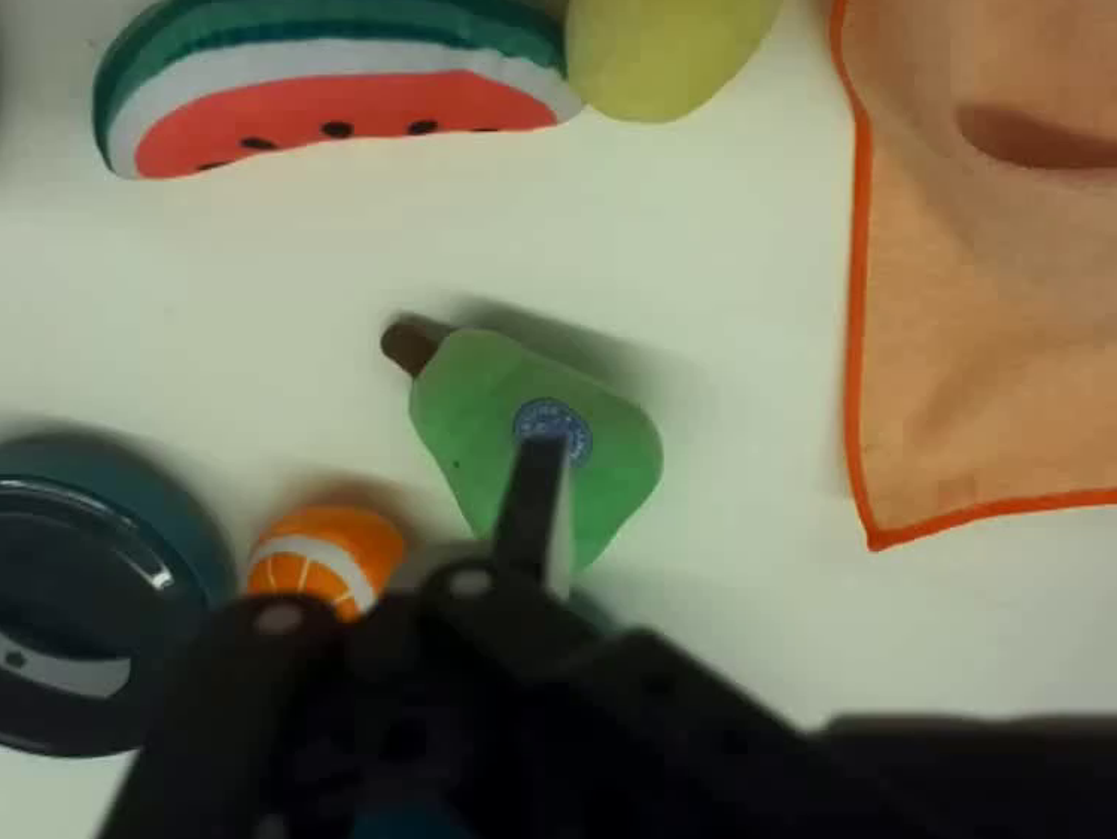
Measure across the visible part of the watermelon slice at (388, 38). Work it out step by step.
Real span ~ 12.0 cm
Endpoints: (97, 78), (553, 17)
Span in the image = sqrt((553 - 97)**2 + (78 - 17)**2) = 460 px
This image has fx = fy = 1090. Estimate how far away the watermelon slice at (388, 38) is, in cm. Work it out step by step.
Depth = focal length * real span / span in the image = 1090 * 12.0 / 460 = 28.4 cm
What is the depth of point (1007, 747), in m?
0.09
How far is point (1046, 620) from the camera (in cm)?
40.7
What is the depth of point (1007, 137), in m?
0.31
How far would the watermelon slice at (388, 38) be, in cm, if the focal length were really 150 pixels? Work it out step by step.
Depth = focal length * real span / span in the image = 150 * 12.0 / 460 = 3.9 cm
